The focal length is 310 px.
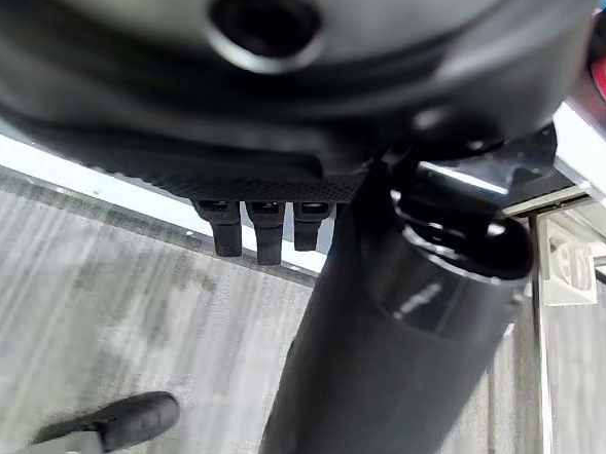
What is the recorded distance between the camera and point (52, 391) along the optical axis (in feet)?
1.588

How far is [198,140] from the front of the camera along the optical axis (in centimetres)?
6.3

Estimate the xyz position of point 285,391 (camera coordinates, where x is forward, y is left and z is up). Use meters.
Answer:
(0.085, 0.005, -0.046)

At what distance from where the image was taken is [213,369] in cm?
58.4

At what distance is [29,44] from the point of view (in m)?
0.051

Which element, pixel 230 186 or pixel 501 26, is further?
pixel 230 186

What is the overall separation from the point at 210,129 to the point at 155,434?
629 mm

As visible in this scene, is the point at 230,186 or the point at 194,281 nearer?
the point at 230,186

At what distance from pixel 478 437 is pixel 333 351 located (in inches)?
42.61

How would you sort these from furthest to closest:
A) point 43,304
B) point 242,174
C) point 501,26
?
point 43,304 > point 242,174 > point 501,26

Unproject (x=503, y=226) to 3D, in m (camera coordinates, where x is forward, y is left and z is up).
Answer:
(0.066, -0.043, 0.000)

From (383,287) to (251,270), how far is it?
602 millimetres

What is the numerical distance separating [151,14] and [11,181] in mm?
654

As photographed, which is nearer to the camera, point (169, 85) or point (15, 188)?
point (169, 85)

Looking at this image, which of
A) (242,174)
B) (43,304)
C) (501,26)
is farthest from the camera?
(43,304)

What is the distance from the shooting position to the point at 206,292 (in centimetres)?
60.7

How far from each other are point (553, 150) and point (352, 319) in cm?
6.0

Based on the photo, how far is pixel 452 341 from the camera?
0.212ft

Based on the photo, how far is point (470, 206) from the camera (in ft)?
0.216

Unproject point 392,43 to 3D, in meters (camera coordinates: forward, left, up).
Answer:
(0.051, -0.014, 0.029)

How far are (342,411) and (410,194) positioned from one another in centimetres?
5.2

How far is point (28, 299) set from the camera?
49.7 cm

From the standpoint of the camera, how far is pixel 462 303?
6.0 centimetres
